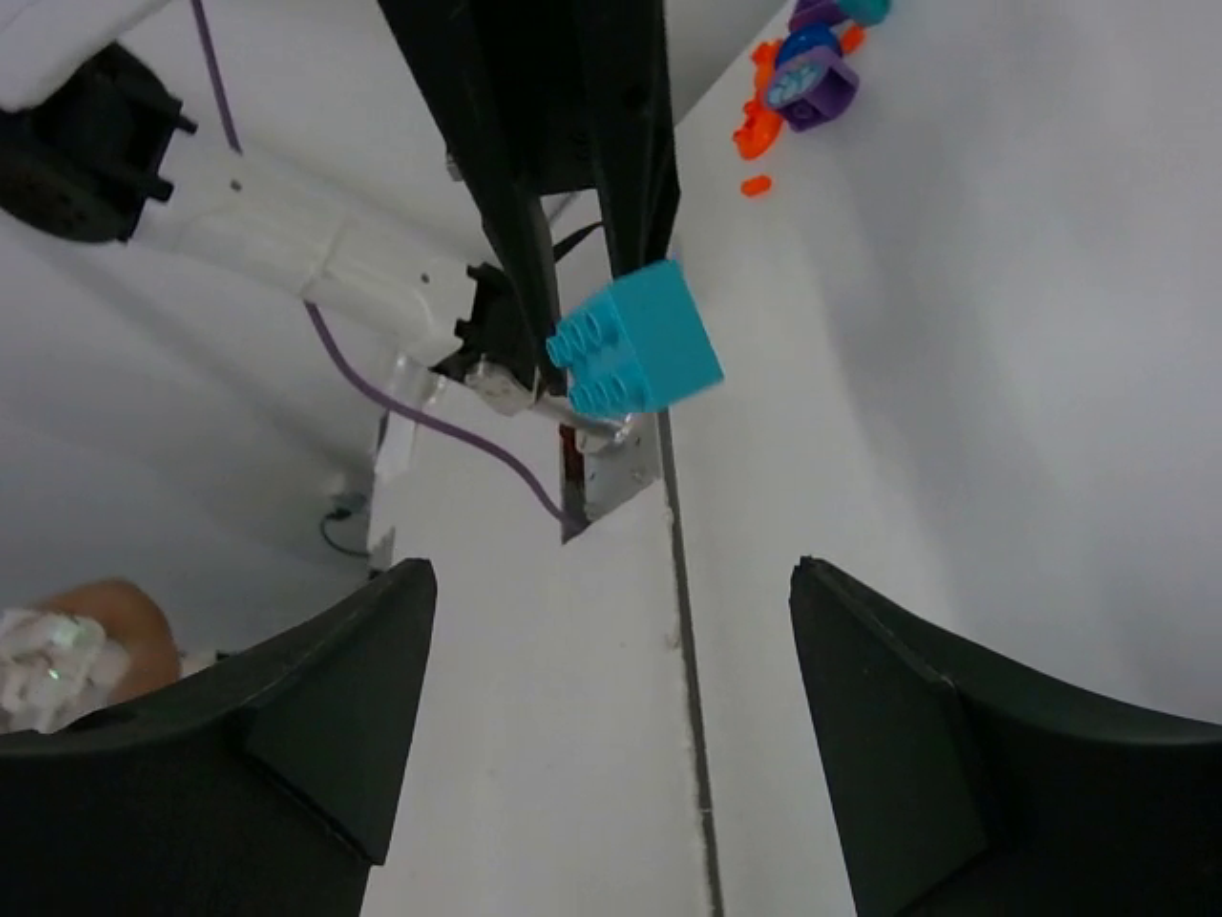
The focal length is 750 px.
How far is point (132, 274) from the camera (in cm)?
99.6
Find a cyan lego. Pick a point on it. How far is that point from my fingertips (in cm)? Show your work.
Where the fingertips would meet: at (610, 577), depth ≈ 14.9 cm
Cyan lego: at (634, 348), depth ≈ 17.6 cm
Ahead = object depth − fingertip depth = 17.6 − 14.9 = 2.7 cm
Right of the fingertips ≈ 0.5 cm
Down from the fingertips ≈ -4.9 cm
Straight-line distance = √(ahead² + right² + down²) = √(2.7² + 0.5² + (-4.9)²) = 5.6 cm
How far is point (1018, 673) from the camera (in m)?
0.089
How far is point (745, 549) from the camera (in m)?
0.465
